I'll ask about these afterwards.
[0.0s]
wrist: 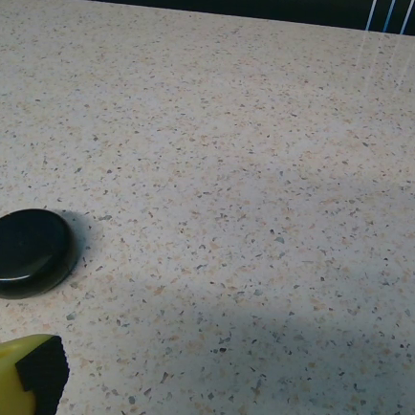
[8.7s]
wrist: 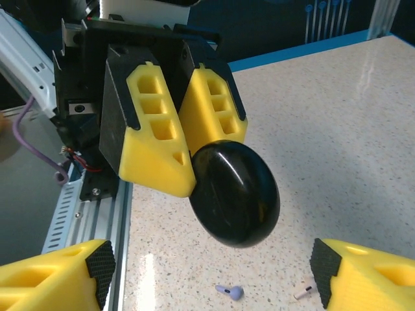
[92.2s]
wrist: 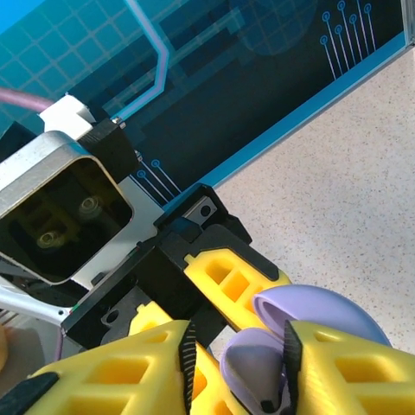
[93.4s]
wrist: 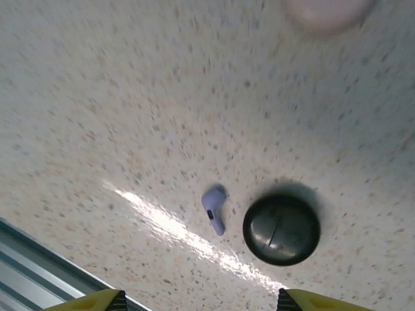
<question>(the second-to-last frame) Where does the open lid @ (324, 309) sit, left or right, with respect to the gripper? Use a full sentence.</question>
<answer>With the gripper as reference, the open lid @ (324, 309) sits to the right.</answer>
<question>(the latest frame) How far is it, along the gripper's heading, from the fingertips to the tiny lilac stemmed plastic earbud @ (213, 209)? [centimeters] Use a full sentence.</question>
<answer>Moving straight along its axis, the tool tip reaches the level of the tiny lilac stemmed plastic earbud @ (213, 209) after 11.6 cm.</answer>
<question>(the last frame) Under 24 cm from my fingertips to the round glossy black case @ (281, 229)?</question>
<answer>Yes</answer>
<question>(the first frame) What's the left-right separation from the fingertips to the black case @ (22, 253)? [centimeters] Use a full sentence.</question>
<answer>With respect to the gripper tips, the lateral displacement of the black case @ (22, 253) is 10.7 cm to the left.</answer>
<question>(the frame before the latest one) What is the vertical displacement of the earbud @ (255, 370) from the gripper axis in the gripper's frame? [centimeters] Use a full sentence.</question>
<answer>The gripper's vertical error to the earbud @ (255, 370), expressed in its own frame, is 1.1 cm down.</answer>
